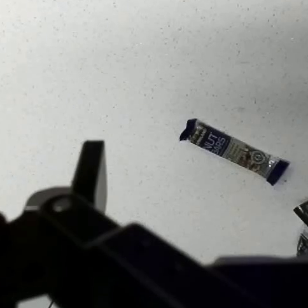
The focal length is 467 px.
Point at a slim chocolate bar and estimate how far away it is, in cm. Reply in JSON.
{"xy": [235, 152], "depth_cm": 72.0}
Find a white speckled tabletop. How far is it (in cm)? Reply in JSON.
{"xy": [37, 70], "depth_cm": 75.5}
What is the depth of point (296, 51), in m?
0.638
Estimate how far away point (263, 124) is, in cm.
69.0
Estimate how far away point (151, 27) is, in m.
0.678
